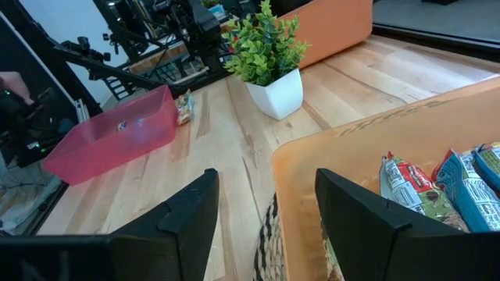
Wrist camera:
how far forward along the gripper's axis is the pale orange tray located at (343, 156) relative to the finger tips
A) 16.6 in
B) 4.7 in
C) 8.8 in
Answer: B
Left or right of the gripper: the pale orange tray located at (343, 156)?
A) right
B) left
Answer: A
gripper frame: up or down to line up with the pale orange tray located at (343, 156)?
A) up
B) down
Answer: B
